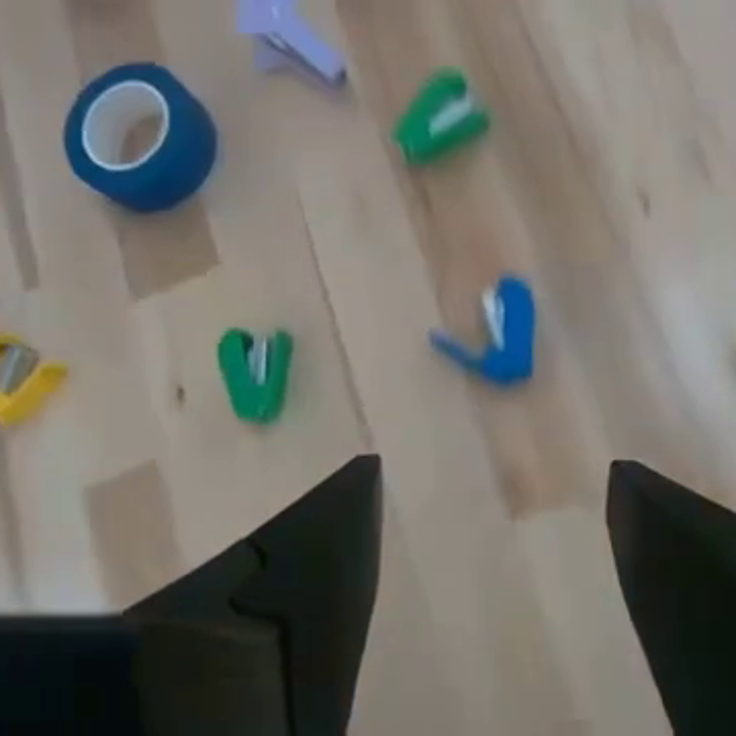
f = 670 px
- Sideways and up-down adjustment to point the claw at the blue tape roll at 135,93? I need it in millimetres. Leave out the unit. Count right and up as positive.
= [-145, 68]
